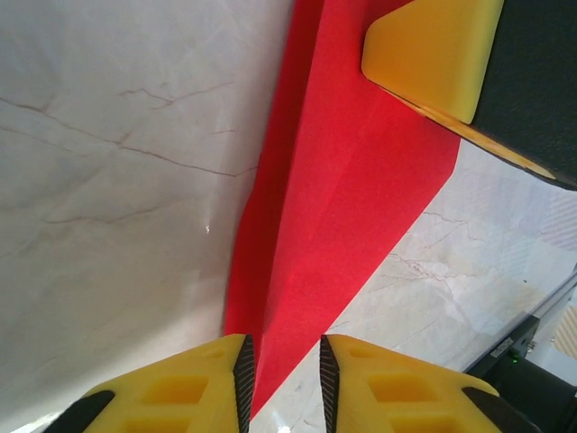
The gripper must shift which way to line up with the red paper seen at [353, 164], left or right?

Right

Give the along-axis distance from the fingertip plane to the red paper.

49 mm

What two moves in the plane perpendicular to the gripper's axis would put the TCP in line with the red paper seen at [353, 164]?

Right by 23 mm, then up by 35 mm

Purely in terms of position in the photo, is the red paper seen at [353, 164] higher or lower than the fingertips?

Higher

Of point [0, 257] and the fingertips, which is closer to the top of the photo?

Point [0, 257]

